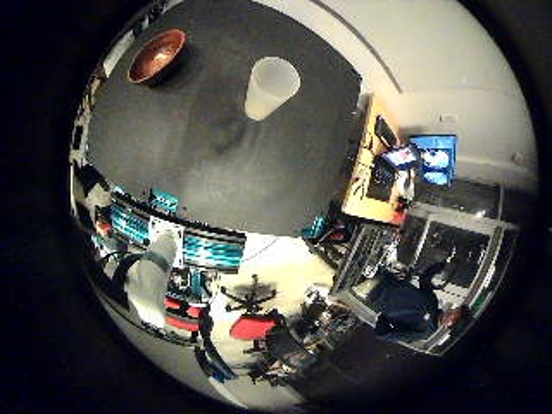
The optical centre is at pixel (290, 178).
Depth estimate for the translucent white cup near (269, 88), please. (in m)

~0.206 m.

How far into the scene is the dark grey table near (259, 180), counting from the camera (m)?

~0.371 m.

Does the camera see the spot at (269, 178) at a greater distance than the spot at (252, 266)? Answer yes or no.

No.

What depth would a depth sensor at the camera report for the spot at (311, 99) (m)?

~0.442 m.

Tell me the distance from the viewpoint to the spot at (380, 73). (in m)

~0.552 m.

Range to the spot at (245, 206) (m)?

~0.355 m.

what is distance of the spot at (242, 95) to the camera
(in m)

~0.328 m.

